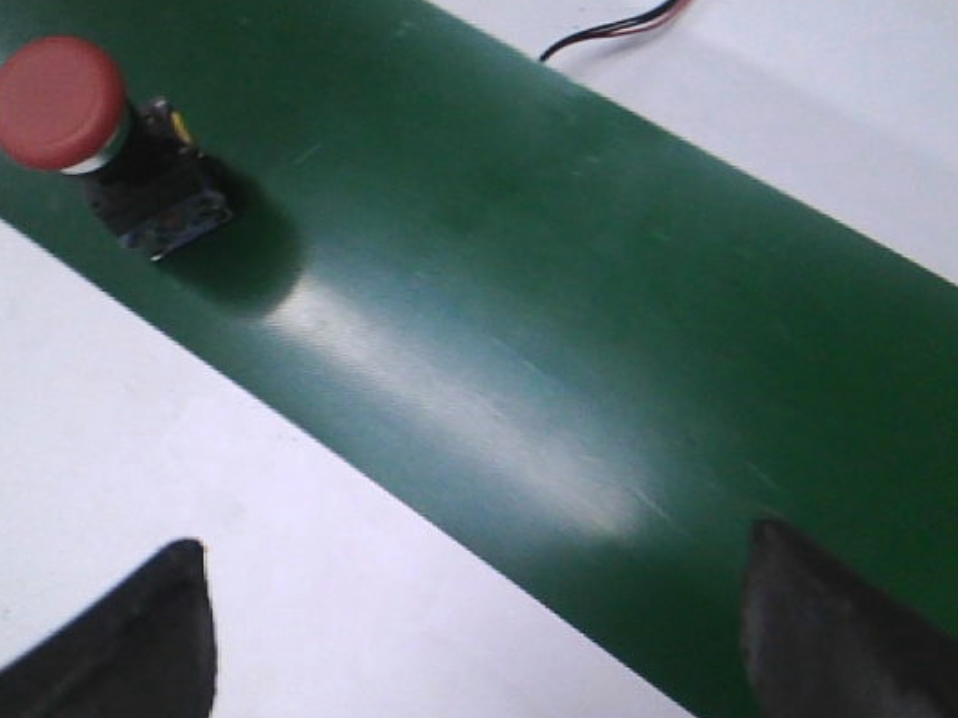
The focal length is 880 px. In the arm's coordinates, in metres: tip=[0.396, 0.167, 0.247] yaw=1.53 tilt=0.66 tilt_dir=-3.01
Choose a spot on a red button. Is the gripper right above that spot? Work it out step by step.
Red button: pixel (60, 103)
Where the gripper would land: (562, 612)
Error right in the picture ≈ -0.103 m
Error up in the picture ≈ 0.115 m
Picture right, in the arm's axes = (cos(yaw), sin(yaw)) = (cos(1.53), sin(1.53)) = (0.041, 0.999)
Picture up, in the arm's axes = (-sin(yaw), cos(yaw)) = (-0.999, 0.041)
Move = error right · picture right + error up · picture up = -0.103 · (0.041, 0.999) + 0.115 · (-0.999, 0.041) = (-0.119, -0.098) m
Goal = tip + move = (0.396, 0.167) + (-0.119, -0.098) = (0.277, 0.069) m
Length of the move = √((-0.119)² + (-0.098)²) = 0.154 m
Lined up (within 0.02 m)? 0.154 ≥ 0.02, so no
